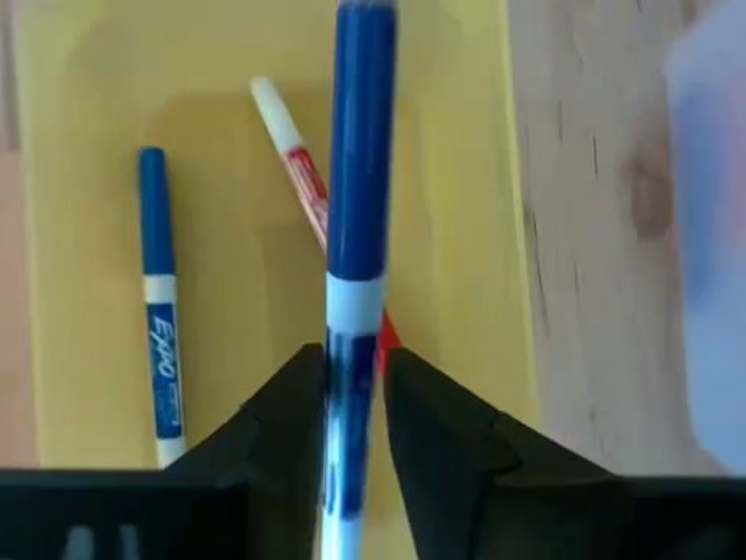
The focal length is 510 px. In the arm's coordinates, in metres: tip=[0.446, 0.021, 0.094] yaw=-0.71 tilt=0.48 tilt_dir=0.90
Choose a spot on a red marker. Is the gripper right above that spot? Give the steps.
Red marker: at (302, 171)
Going straight down, the gripper lands at: (364, 373)
Error right in the picture: about -0.017 m
Error up in the picture: about 0.069 m
Picture right, in the arm's axes = (cos(yaw), sin(yaw)) = (cos(-0.71), sin(-0.71)) = (0.758, -0.652)
Picture up, in the arm's axes = (-sin(yaw), cos(yaw)) = (0.652, 0.758)
Move = error right * picture right + error up * picture up = -0.017 * (0.758, -0.652) + 0.069 * (0.652, 0.758) = (0.032, 0.063) m
Target = tip + move = (0.446, 0.021) + (0.032, 0.063) = (0.478, 0.084) m
Distance to move = sqrt(0.032^2 + 0.063^2) = 0.071 m
Lined up (within 0.02 m)? 0.071 >= 0.02, so no
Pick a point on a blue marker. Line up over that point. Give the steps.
Blue marker: at (157, 311)
Going straight down, the gripper lands at: (364, 373)
Error right in the picture: about -0.068 m
Error up in the picture: about 0.019 m
Picture right, in the arm's axes = (cos(yaw), sin(yaw)) = (cos(-0.71), sin(-0.71)) = (0.758, -0.652)
Picture up, in the arm's axes = (-sin(yaw), cos(yaw)) = (0.652, 0.758)
Move = error right * picture right + error up * picture up = -0.068 * (0.758, -0.652) + 0.019 * (0.652, 0.758) = (-0.039, 0.059) m
Target = tip + move = (0.446, 0.021) + (-0.039, 0.059) = (0.407, 0.080) m
Distance to move = sqrt((-0.039)^2 + 0.059^2) = 0.071 m
Lined up to begin with (within 0.02 m)? 0.071 >= 0.02, so no
